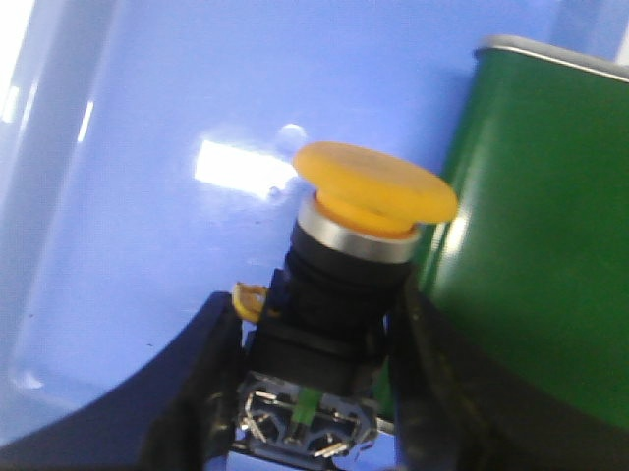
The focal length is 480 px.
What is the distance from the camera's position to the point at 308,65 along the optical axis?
0.806 feet

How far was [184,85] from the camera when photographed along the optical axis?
0.813 ft

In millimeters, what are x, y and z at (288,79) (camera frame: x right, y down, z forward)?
(-14, -68, 246)

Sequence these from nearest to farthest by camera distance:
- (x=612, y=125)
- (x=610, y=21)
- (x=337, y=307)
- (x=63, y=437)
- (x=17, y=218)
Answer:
(x=63, y=437) < (x=337, y=307) < (x=612, y=125) < (x=610, y=21) < (x=17, y=218)

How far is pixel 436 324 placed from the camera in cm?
10.0

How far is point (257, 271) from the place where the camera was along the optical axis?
252 mm

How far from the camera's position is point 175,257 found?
0.831ft

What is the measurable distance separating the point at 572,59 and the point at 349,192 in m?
0.122

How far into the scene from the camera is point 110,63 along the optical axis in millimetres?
246

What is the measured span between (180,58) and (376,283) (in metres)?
0.186

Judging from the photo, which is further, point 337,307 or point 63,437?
point 337,307

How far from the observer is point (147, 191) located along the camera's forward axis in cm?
25.1

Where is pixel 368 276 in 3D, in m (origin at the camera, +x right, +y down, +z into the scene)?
(0.012, 0.014, 0.110)

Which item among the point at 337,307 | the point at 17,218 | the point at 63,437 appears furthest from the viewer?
the point at 17,218

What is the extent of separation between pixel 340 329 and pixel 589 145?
12.8 cm

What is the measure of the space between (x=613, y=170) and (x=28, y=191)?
10.20 inches

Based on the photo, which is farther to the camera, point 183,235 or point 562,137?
point 183,235

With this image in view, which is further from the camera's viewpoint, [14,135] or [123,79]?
[123,79]

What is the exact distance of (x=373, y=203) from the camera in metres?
0.110

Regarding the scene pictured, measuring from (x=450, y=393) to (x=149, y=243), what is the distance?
207mm

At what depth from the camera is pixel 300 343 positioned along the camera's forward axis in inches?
4.37

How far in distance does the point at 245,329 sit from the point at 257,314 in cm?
2.5

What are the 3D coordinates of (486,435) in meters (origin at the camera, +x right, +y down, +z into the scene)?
(0.023, 0.030, 0.066)
